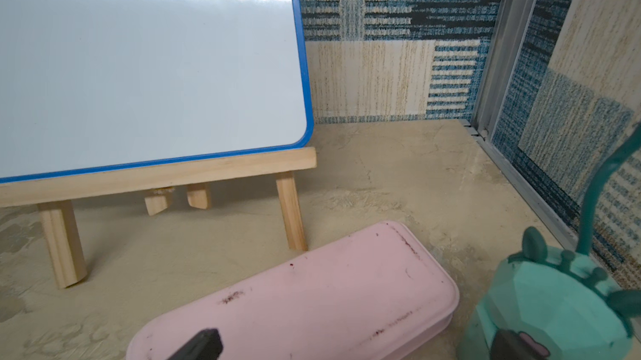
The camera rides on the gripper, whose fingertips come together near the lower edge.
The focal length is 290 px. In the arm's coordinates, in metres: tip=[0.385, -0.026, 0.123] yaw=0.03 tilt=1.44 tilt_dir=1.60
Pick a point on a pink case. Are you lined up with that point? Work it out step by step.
Pink case: pixel (306, 312)
Where the gripper would land if lowered straight down: below the picture
Offset right in the picture ≈ -0.032 m
Offset up in the picture ≈ 0.060 m
Picture right, in the arm's axes = (cos(yaw), sin(yaw)) = (cos(0.03), sin(0.03)) = (1.000, 0.030)
Picture up, in the arm's axes = (-sin(yaw), cos(yaw)) = (-0.030, 1.000)
Move = offset right × picture right + offset up × picture up = -0.032 × (1.000, 0.030) + 0.060 × (-0.030, 1.000) = (-0.034, 0.059) m
New position = tip + move = (0.385, -0.026) + (-0.034, 0.059) = (0.351, 0.033) m
Length of the move = √((-0.034)² + 0.059²) = 0.068 m
Lined up (within 0.02 m)? 0.068 ≥ 0.02, so no
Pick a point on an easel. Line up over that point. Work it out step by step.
Easel: pixel (120, 57)
Where the gripper would land if lowered straight down: below the picture
Offset right in the picture ≈ -0.159 m
Offset up in the picture ≈ 0.153 m
Picture right, in the arm's axes = (cos(yaw), sin(yaw)) = (cos(0.03), sin(0.03)) = (1.000, 0.030)
Picture up, in the arm's axes = (-sin(yaw), cos(yaw)) = (-0.030, 1.000)
Move = offset right × picture right + offset up × picture up = -0.159 × (1.000, 0.030) + 0.153 × (-0.030, 1.000) = (-0.164, 0.148) m
New position = tip + move = (0.385, -0.026) + (-0.164, 0.148) = (0.221, 0.122) m
Length of the move = √((-0.164)² + 0.148²) = 0.221 m
Lined up to begin with (within 0.02 m)? 0.221 ≥ 0.02, so no
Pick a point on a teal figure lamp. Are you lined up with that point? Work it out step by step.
Teal figure lamp: pixel (557, 316)
Where the gripper would land if lowered straight down: below the picture
Offset right in the picture ≈ 0.087 m
Offset up in the picture ≈ 0.022 m
Picture right, in the arm's axes = (cos(yaw), sin(yaw)) = (cos(0.03), sin(0.03)) = (1.000, 0.030)
Picture up, in the arm's axes = (-sin(yaw), cos(yaw)) = (-0.030, 1.000)
Move = offset right × picture right + offset up × picture up = 0.087 × (1.000, 0.030) + 0.022 × (-0.030, 1.000) = (0.086, 0.025) m
New position = tip + move = (0.385, -0.026) + (0.086, 0.025) = (0.471, -0.001) m
Length of the move = √(0.086² + 0.025²) = 0.090 m
Lined up (within 0.02 m)? 0.090 ≥ 0.02, so no
